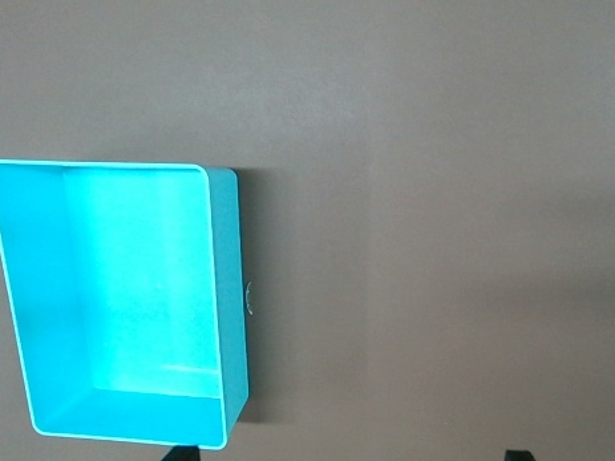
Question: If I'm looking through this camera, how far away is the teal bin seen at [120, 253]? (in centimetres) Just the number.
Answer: 64.6

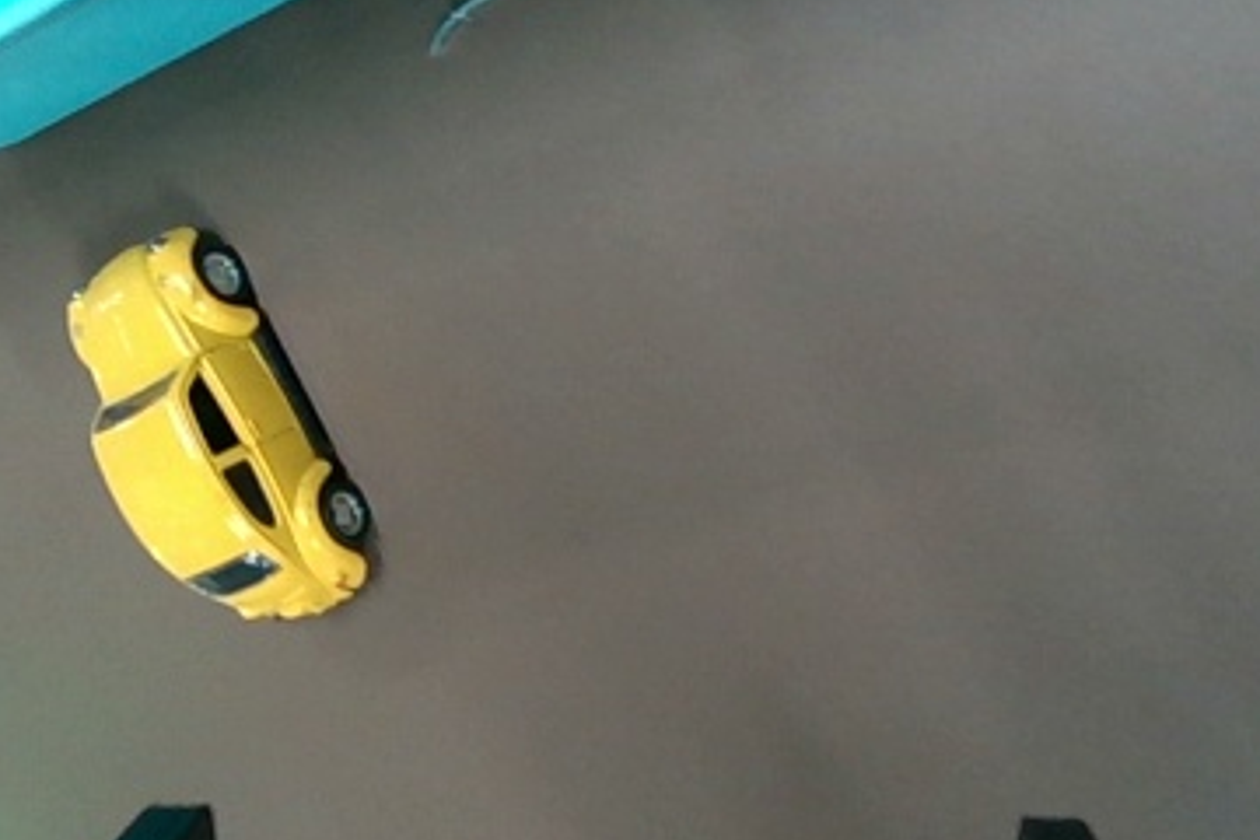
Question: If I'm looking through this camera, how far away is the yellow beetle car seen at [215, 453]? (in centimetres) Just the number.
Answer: 33.5

